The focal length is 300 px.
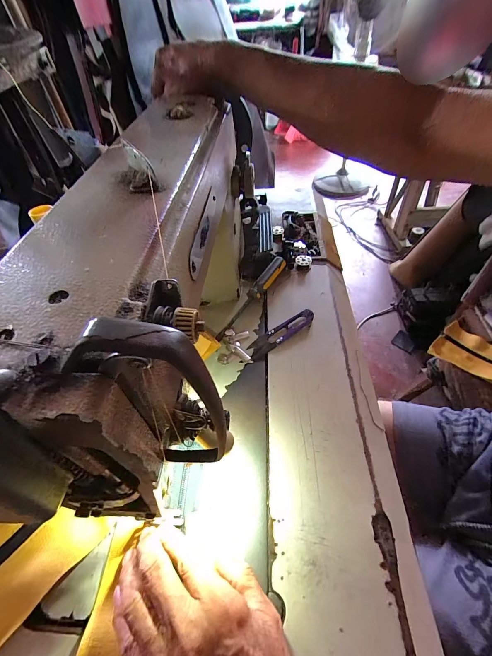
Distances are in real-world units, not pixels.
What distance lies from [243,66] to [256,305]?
0.861 feet

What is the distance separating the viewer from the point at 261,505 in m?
0.257

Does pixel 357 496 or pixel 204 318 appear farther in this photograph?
pixel 204 318

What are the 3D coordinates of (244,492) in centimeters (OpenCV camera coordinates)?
(-0.2, 14.7, 26.5)

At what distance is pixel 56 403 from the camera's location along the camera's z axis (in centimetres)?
8.7

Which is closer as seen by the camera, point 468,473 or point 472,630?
point 472,630

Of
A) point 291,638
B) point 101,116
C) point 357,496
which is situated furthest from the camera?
point 101,116

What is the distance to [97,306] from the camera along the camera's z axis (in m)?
0.114

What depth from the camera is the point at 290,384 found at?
0.334 m

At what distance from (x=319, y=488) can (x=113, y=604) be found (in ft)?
0.584

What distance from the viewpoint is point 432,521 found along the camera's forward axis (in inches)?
15.60

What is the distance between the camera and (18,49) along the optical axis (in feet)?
1.387

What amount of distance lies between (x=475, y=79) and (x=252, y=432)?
1599 millimetres

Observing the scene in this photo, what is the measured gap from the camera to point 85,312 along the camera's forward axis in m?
0.112

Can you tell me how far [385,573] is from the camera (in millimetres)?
224

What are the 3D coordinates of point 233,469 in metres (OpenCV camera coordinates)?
(-0.012, 0.132, 0.278)

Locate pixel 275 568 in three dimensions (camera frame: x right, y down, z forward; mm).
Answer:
(23, 185, 228)

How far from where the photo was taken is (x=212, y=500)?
0.263m

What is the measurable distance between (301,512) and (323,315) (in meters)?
0.234

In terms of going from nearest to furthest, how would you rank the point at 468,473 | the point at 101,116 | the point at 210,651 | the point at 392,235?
the point at 210,651 → the point at 468,473 → the point at 101,116 → the point at 392,235

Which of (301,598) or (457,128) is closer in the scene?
(301,598)

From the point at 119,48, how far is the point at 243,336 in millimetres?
787

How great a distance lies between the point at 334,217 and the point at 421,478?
194.9 cm
